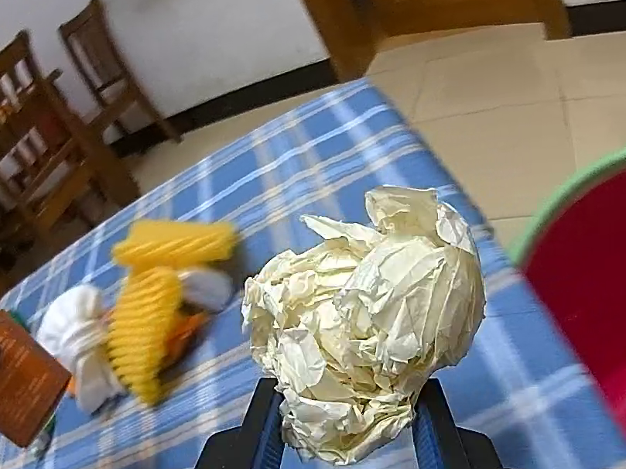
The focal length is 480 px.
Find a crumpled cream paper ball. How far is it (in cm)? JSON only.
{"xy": [364, 336], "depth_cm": 10.3}
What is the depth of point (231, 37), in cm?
193.9
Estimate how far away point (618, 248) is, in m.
0.317
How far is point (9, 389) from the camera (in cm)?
16.3
